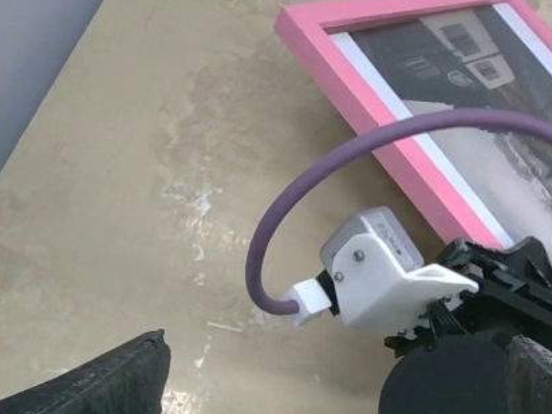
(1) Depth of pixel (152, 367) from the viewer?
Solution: 13.7 cm
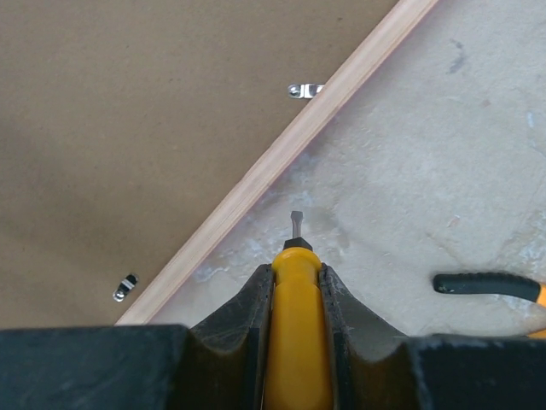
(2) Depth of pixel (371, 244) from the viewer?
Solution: 22.9 cm
